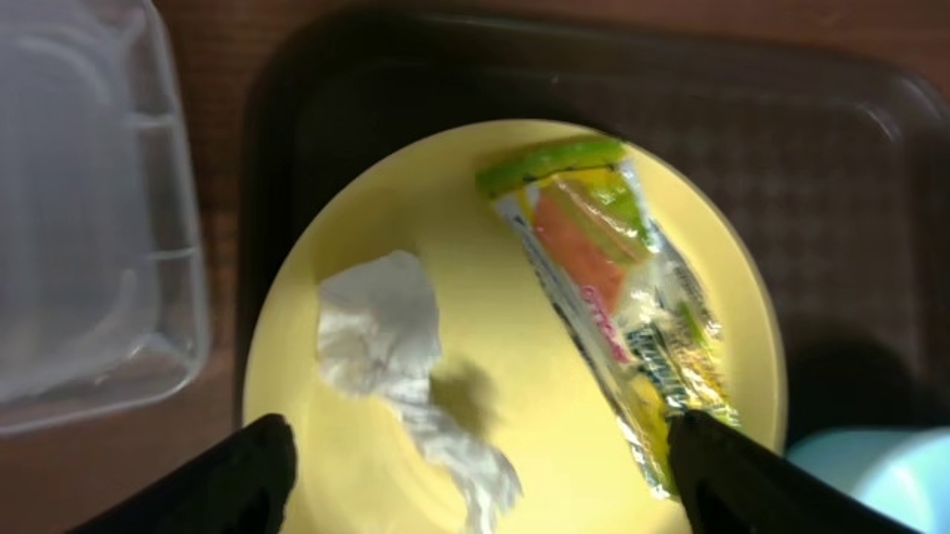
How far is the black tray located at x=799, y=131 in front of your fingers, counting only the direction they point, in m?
About 0.149 m, forward only.
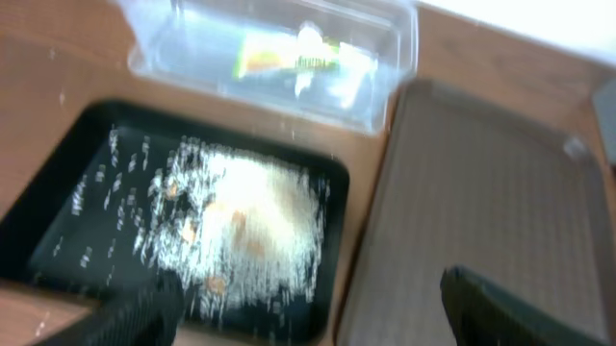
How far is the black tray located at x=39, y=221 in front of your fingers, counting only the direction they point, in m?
About 0.154 m, forward only.
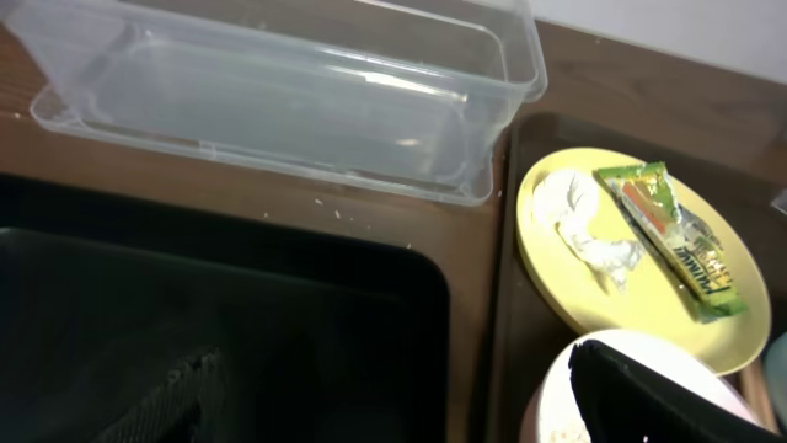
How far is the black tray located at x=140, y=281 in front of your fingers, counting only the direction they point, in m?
About 0.112 m, forward only.
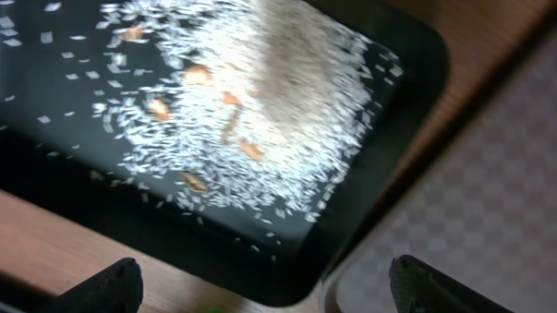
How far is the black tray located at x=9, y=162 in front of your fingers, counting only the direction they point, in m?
About 0.114 m, forward only.
